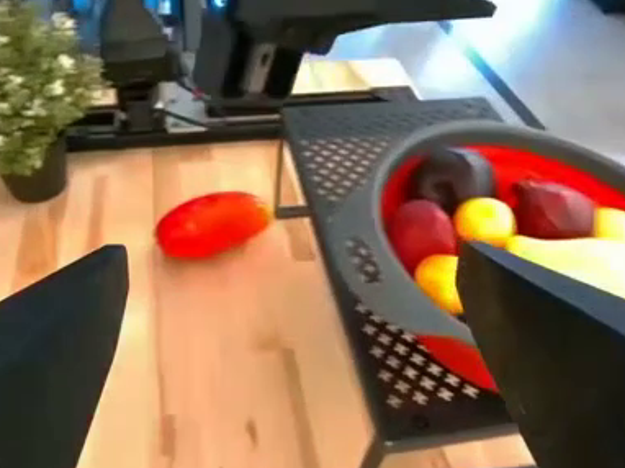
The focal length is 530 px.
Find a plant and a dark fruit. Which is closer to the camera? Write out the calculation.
Plant: at (7, 84), depth ≈ 46.0 cm
Dark fruit: at (450, 179), depth ≈ 32.5 cm
Depths: 32.5 < 46.0
Answer: dark fruit
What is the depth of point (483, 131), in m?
0.375
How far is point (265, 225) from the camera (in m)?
0.562
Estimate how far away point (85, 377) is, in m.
0.086
